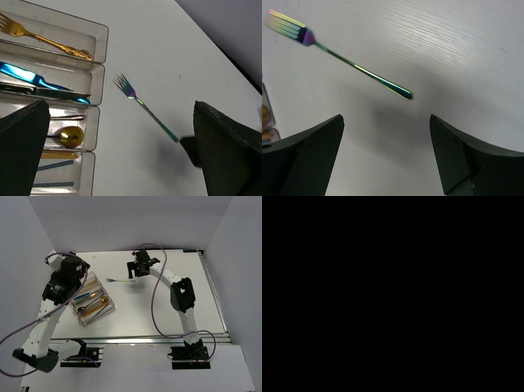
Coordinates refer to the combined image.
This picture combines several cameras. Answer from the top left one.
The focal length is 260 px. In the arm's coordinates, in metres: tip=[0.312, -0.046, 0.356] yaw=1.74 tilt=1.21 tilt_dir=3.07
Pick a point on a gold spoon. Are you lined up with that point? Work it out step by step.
Gold spoon: pixel (70, 136)
Going straight down, the gripper lands at: (18, 130)
Offset right in the picture ≈ 0.088 m
Offset up in the picture ≈ -0.007 m
Picture right, in the arm's axes = (cos(yaw), sin(yaw)) = (cos(1.74), sin(1.74)) = (-0.168, 0.986)
Picture up, in the arm's axes = (-sin(yaw), cos(yaw)) = (-0.986, -0.168)
Move = offset right * picture right + offset up * picture up = 0.088 * (-0.168, 0.986) + (-0.007) * (-0.986, -0.168) = (-0.008, 0.088) m
New position = tip + move = (0.312, -0.046) + (-0.008, 0.088) = (0.304, 0.042) m
Length of the move = sqrt((-0.008)^2 + 0.088^2) = 0.088 m
Lined up (within 0.02 m)? 0.088 >= 0.02, so no
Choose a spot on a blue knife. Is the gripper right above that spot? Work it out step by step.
Blue knife: pixel (23, 75)
Going straight down, the gripper lands at: (18, 130)
Offset right in the picture ≈ -0.003 m
Offset up in the picture ≈ 0.098 m
Picture right, in the arm's axes = (cos(yaw), sin(yaw)) = (cos(1.74), sin(1.74)) = (-0.168, 0.986)
Picture up, in the arm's axes = (-sin(yaw), cos(yaw)) = (-0.986, -0.168)
Move = offset right * picture right + offset up * picture up = -0.003 * (-0.168, 0.986) + 0.098 * (-0.986, -0.168) = (-0.096, -0.019) m
New position = tip + move = (0.312, -0.046) + (-0.096, -0.019) = (0.216, -0.065) m
Length of the move = sqrt((-0.096)^2 + (-0.019)^2) = 0.098 m
Lined up (within 0.02 m)? 0.098 >= 0.02, so no
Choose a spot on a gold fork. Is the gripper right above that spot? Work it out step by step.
Gold fork: pixel (36, 36)
Going straight down, the gripper lands at: (18, 130)
Offset right in the picture ≈ 0.013 m
Offset up in the picture ≈ 0.175 m
Picture right, in the arm's axes = (cos(yaw), sin(yaw)) = (cos(1.74), sin(1.74)) = (-0.168, 0.986)
Picture up, in the arm's axes = (-sin(yaw), cos(yaw)) = (-0.986, -0.168)
Move = offset right * picture right + offset up * picture up = 0.013 * (-0.168, 0.986) + 0.175 * (-0.986, -0.168) = (-0.175, -0.017) m
New position = tip + move = (0.312, -0.046) + (-0.175, -0.017) = (0.137, -0.063) m
Length of the move = sqrt((-0.175)^2 + (-0.017)^2) = 0.176 m
Lined up (within 0.02 m)? 0.176 >= 0.02, so no
